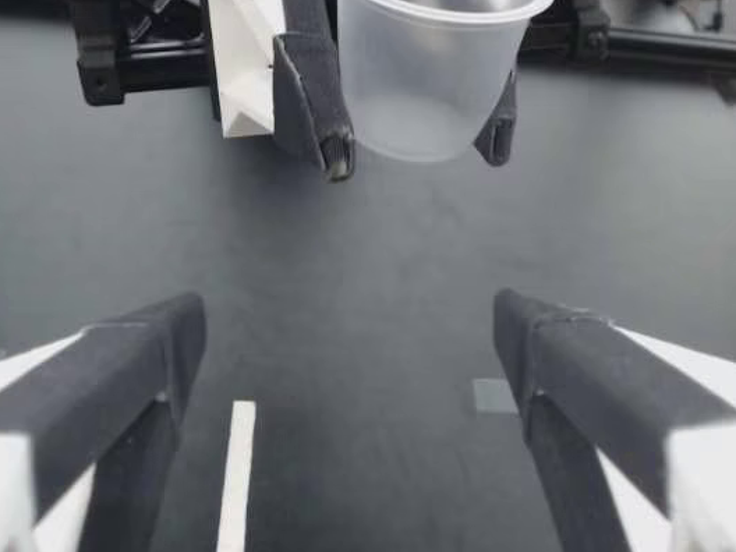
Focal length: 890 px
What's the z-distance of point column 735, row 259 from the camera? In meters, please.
I'd estimate 0.468 meters.
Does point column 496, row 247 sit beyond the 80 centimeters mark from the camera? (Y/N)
N
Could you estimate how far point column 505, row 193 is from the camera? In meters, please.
About 0.491 meters from the camera.
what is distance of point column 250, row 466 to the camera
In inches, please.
13.3 inches from the camera.
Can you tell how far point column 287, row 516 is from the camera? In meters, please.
It's 0.324 meters away.
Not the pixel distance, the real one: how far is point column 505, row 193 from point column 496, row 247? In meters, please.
Somewhere around 0.049 meters.
